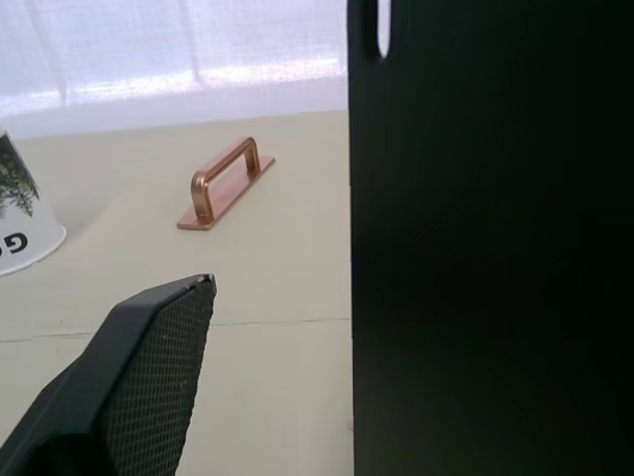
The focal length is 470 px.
Q: Farther one, the surface at (222, 98) or the surface at (132, 438)?
A: the surface at (222, 98)
Q: quick check: the surface at (43, 105) or the surface at (304, 414) closer to cam?
A: the surface at (304, 414)
Q: What distance separates the surface at (43, 105) from the surface at (296, 201) in centimetres?
A: approximately 49.9 centimeters
Q: Can you measure the surface at (225, 233) to the surface at (235, 431) in centimetres?
A: approximately 16.9 centimeters
